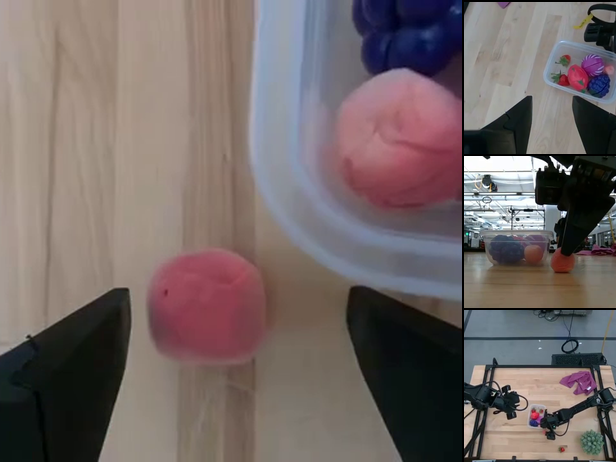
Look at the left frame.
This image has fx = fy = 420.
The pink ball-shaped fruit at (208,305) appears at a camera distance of 10 centimetres.
